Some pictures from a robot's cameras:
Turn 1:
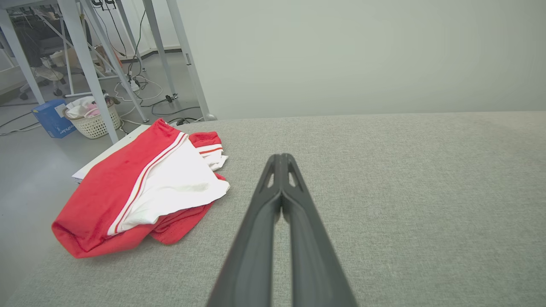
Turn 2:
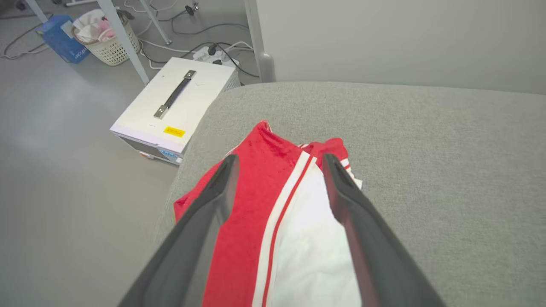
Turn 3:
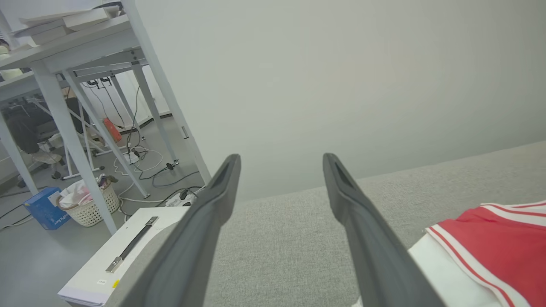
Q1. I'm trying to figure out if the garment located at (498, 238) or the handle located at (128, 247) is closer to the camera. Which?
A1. the garment

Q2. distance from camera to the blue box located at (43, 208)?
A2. 1.028 metres

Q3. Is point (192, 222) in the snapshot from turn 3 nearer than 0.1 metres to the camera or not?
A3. yes

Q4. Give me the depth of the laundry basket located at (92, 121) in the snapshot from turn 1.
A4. 1.100 metres

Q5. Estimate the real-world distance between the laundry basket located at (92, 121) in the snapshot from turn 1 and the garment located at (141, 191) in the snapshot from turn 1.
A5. 1.186 metres

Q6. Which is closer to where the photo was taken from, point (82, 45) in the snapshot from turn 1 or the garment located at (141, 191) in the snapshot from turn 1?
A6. the garment located at (141, 191) in the snapshot from turn 1

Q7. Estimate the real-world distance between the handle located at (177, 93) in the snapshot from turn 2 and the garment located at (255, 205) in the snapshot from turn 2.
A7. 0.555 metres

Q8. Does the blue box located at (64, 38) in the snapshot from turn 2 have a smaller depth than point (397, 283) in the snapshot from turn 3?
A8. no

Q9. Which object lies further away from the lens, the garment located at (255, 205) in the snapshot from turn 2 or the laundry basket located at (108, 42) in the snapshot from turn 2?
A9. the laundry basket

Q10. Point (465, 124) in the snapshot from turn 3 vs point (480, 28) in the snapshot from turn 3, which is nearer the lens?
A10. point (480, 28) in the snapshot from turn 3

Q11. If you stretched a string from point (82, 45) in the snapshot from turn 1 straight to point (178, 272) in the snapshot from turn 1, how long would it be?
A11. 1.003 metres

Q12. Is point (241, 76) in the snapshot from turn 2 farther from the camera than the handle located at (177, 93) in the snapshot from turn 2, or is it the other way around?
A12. point (241, 76) in the snapshot from turn 2

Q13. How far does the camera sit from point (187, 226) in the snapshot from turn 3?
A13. 0.066 metres

